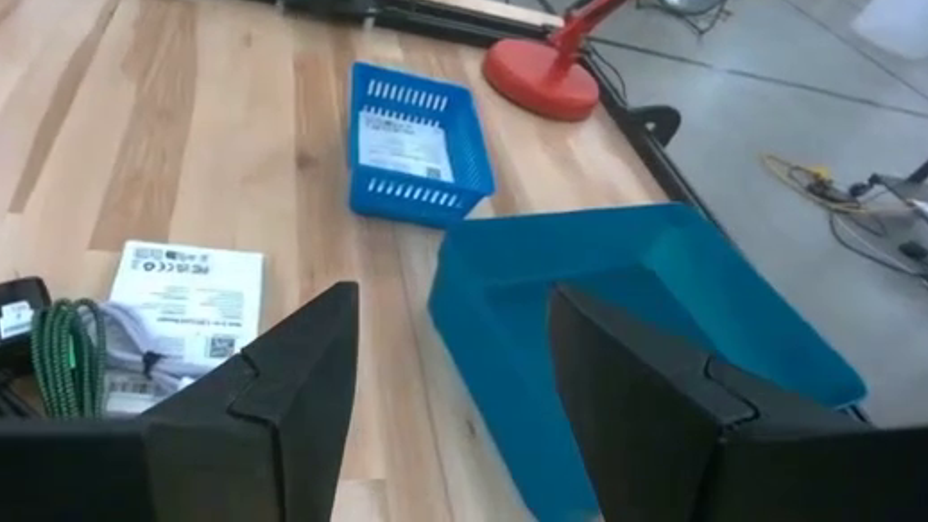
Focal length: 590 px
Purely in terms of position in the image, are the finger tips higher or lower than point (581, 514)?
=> The finger tips are higher in the image.
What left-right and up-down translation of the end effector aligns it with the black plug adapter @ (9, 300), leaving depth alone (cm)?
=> The offset is 20.9 centimeters to the left and 9.4 centimeters down.
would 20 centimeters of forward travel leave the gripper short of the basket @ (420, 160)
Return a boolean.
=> true
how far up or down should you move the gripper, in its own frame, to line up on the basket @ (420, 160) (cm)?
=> The TCP, moving up or down in the end effector's frame to center on the basket @ (420, 160), needs to go 9.7 centimeters down.
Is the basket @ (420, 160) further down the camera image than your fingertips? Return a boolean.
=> False.
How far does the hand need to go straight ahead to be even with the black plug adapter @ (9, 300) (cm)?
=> It's 16.1 centimeters.
